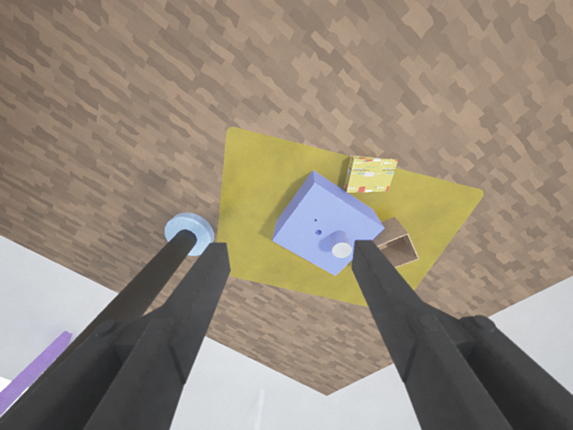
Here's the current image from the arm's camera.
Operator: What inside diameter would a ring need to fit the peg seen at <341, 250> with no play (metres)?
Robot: 0.027 meters.
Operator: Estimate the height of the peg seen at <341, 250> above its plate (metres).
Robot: 0.032 meters.
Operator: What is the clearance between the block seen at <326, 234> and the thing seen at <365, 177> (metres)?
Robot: 0.005 meters.
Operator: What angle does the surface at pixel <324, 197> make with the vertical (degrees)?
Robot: 90°.
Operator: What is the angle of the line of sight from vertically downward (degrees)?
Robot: 28°.
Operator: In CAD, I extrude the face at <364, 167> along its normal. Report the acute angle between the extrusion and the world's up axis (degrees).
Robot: 19°.
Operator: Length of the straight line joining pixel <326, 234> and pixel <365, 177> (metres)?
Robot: 0.108 meters.
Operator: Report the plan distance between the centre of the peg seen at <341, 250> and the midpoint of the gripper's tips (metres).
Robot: 0.133 meters.
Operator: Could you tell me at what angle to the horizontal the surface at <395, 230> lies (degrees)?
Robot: 90°.
